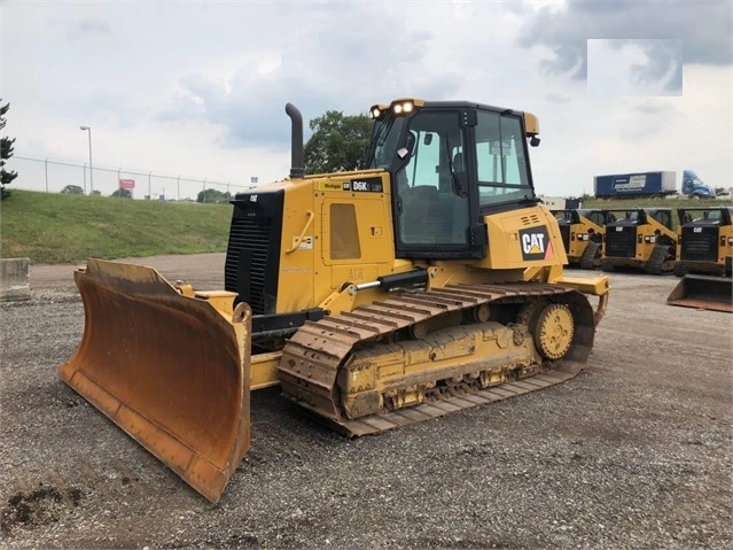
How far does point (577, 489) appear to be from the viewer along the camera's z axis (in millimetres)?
4031

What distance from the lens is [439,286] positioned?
21.4 feet

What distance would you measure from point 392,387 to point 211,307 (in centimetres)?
191

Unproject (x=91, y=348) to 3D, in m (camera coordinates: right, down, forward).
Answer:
(-2.88, 0.77, 6.32)

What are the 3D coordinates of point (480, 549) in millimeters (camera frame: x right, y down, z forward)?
(623, 1503, 3312)

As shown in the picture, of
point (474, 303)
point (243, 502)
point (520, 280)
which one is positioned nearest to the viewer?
point (243, 502)

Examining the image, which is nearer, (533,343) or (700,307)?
(533,343)

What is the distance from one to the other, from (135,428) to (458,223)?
3648 mm

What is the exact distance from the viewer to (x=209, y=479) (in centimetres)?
394

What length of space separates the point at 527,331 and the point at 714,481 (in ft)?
8.63

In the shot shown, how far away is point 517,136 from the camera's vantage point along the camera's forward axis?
699cm

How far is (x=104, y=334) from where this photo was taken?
609cm

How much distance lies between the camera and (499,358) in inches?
246

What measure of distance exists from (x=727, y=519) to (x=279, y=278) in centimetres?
383

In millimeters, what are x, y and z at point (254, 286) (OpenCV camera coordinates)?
(-1060, 108, 5695)

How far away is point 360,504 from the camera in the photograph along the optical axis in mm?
3809

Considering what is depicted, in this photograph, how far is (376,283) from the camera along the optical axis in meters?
6.04

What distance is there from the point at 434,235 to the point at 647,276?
15445 millimetres

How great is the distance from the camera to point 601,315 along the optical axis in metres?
7.57

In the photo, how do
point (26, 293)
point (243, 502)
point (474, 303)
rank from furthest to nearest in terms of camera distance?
point (26, 293)
point (474, 303)
point (243, 502)

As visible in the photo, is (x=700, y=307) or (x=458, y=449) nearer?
(x=458, y=449)

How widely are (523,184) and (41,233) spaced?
2311 cm

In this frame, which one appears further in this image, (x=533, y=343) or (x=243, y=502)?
(x=533, y=343)
